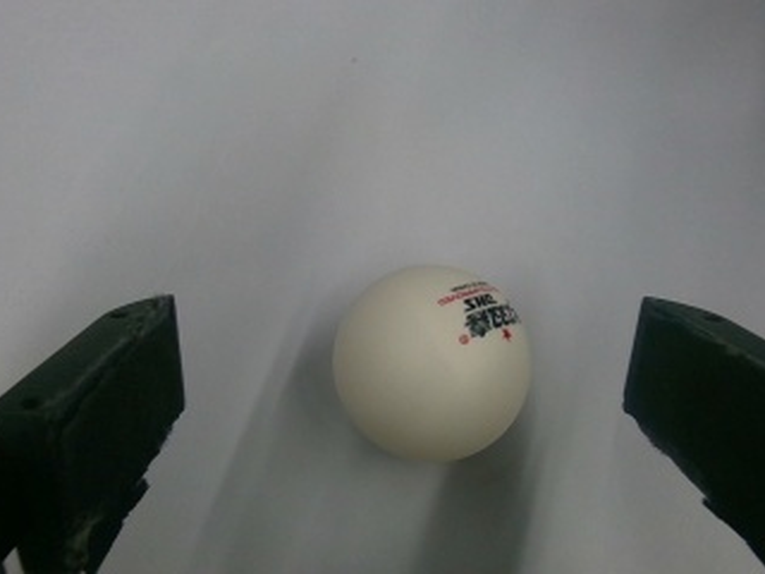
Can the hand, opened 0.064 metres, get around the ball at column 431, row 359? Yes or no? Yes.
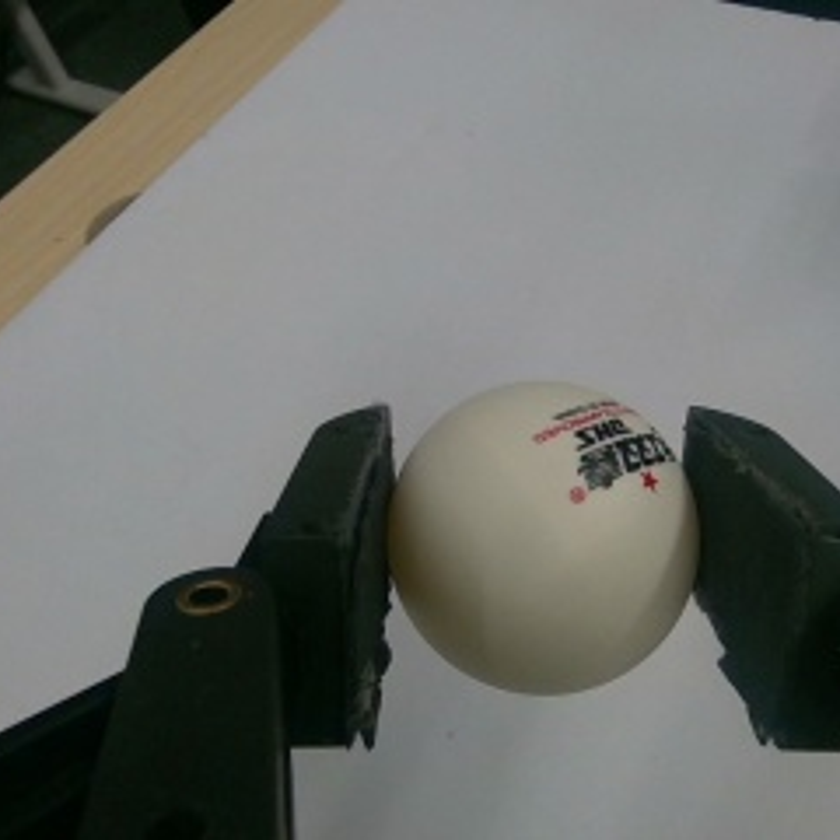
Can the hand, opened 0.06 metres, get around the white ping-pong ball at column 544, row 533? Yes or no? Yes.
